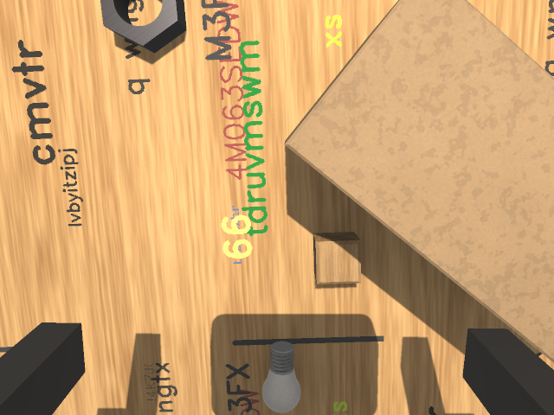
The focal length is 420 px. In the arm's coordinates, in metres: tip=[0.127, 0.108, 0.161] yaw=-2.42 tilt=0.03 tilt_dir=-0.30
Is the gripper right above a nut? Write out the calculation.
Nut: pixel (148, 34)
Where the gripper would land: (279, 254)
Error right in the image ≈ -0.057 m
Error up in the image ≈ 0.102 m
Image right, in the arm's axes = (cos(yaw), sin(yaw)) = (cos(-2.42), sin(-2.42)) = (-0.751, -0.661)
Image up, in the arm's axes = (-sin(yaw), cos(yaw)) = (0.661, -0.751)
Move = error right * image right + error up * image up = -0.057 * (-0.751, -0.661) + 0.102 * (0.661, -0.751) = (0.110, -0.039) m
Goal = tip + move = (0.127, 0.108) + (0.110, -0.039) = (0.237, 0.069) m
Length of the move = sqrt(0.110^2 + (-0.039)^2) = 0.117 m
Lined up (within 0.02 m)? 0.117 >= 0.02, so no
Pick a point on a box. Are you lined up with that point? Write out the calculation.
Box: pixel (449, 153)
Where the gripper would land: (279, 254)
Error right in the image ≈ 0.048 m
Error up in the image ≈ 0.055 m
Image right, in the arm's axes = (cos(yaw), sin(yaw)) = (cos(-2.42), sin(-2.42)) = (-0.751, -0.661)
Image up, in the arm's axes = (-sin(yaw), cos(yaw)) = (0.661, -0.751)
Move = error right * image right + error up * image up = 0.048 * (-0.751, -0.661) + 0.055 * (0.661, -0.751) = (0.000, -0.073) m
Goal = tip + move = (0.127, 0.108) + (0.000, -0.073) = (0.127, 0.035) m
Length of the move = sqrt(0.000^2 + (-0.073)^2) = 0.073 m
Lined up (within 0.02 m)? 0.073 >= 0.02, so no
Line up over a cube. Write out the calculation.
Cube: pixel (337, 258)
Where the gripper would land: (279, 254)
Error right in the image ≈ 0.027 m
Error up in the image ≈ 0.005 m
Image right, in the arm's axes = (cos(yaw), sin(yaw)) = (cos(-2.42), sin(-2.42)) = (-0.751, -0.661)
Image up, in the arm's axes = (-sin(yaw), cos(yaw)) = (0.661, -0.751)
Move = error right * image right + error up * image up = 0.027 * (-0.751, -0.661) + 0.005 * (0.661, -0.751) = (-0.017, -0.022) m
Goal = tip + move = (0.127, 0.108) + (-0.017, -0.022) = (0.110, 0.086) m
Length of the move = sqrt((-0.017)^2 + (-0.022)^2) = 0.028 m
Lined up to begin with (within 0.02 m)? 0.028 >= 0.02, so no
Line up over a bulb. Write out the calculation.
Bulb: pixel (281, 379)
Where the gripper would land: (279, 254)
Error right in the image ≈ 0.002 m
Error up in the image ≈ -0.059 m
Image right, in the arm's axes = (cos(yaw), sin(yaw)) = (cos(-2.42), sin(-2.42)) = (-0.751, -0.661)
Image up, in the arm's axes = (-sin(yaw), cos(yaw)) = (0.661, -0.751)
Move = error right * image right + error up * image up = 0.002 * (-0.751, -0.661) + (-0.059) * (0.661, -0.751) = (-0.041, 0.043) m
Goal = tip + move = (0.127, 0.108) + (-0.041, 0.043) = (0.086, 0.151) m
Length of the move = sqrt((-0.041)^2 + 0.043^2) = 0.059 m
Lined up to begin with (within 0.02 m)? 0.059 >= 0.02, so no
